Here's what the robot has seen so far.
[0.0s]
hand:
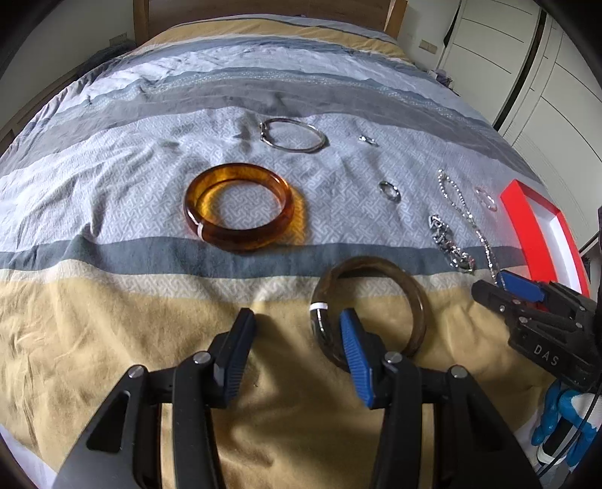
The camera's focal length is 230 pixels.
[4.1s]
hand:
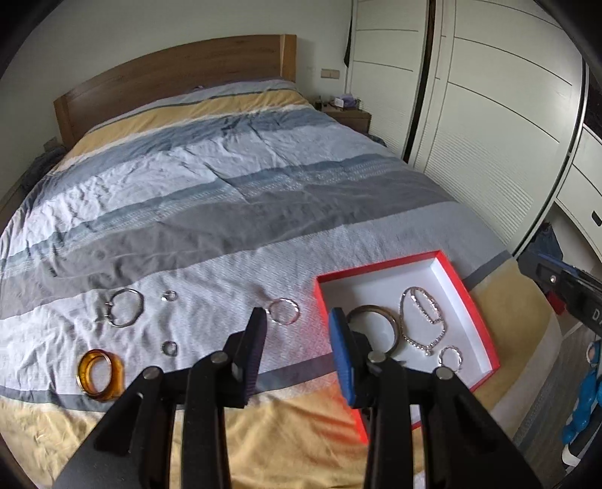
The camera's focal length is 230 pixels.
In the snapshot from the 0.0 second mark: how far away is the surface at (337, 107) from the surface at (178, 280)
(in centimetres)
27.4
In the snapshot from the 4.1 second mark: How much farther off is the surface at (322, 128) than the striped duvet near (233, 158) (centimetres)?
20.0
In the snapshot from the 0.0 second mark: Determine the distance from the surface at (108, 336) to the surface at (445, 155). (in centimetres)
37.5
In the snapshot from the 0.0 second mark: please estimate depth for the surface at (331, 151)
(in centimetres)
20.5
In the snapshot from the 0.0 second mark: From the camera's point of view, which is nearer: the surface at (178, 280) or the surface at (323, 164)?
surface at (178, 280)
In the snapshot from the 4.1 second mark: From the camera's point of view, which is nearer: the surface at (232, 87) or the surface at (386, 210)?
surface at (386, 210)
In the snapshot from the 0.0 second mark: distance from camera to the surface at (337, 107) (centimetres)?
25.5
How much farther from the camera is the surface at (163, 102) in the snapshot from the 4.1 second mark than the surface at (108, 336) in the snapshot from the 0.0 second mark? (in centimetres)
85.4
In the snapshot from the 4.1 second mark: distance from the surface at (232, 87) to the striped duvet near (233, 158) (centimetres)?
92.2
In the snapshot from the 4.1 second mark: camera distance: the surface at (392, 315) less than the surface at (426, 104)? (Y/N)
Y
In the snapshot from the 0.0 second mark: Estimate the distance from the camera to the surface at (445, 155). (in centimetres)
23.7
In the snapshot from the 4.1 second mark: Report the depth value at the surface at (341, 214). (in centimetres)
40.5
